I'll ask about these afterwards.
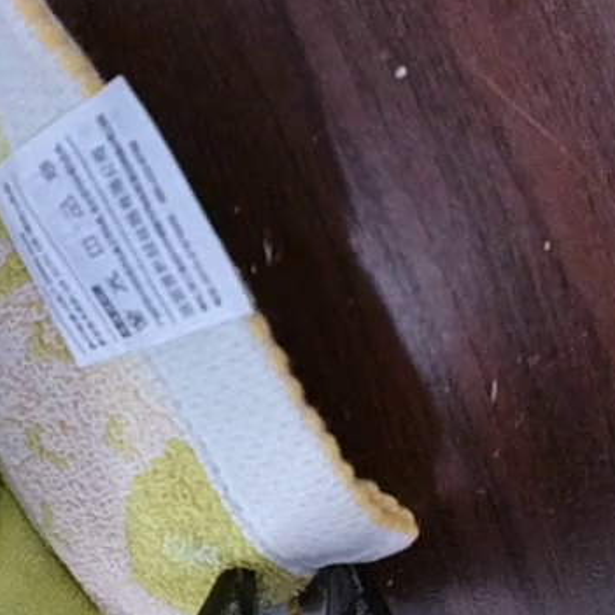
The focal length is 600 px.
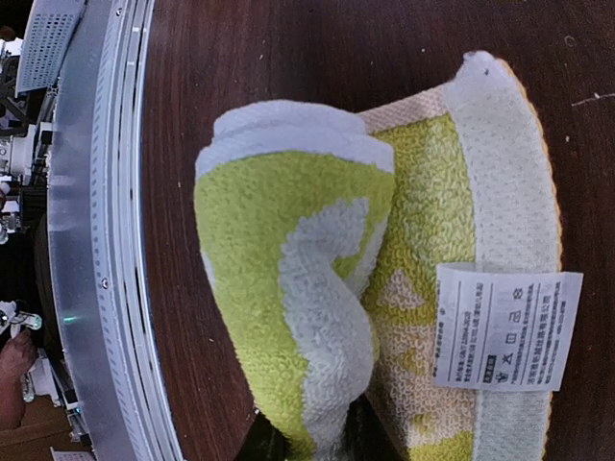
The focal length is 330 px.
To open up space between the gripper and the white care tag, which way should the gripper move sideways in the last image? Left.
